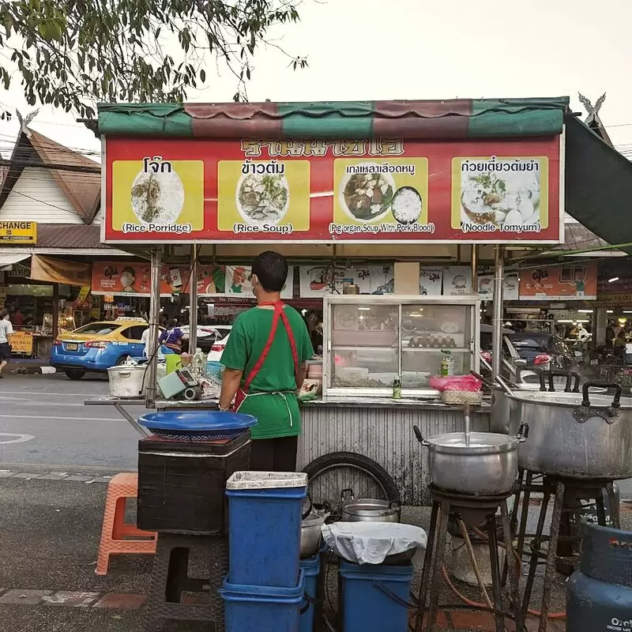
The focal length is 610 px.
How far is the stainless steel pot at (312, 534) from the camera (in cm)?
360.7
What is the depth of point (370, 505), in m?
3.932
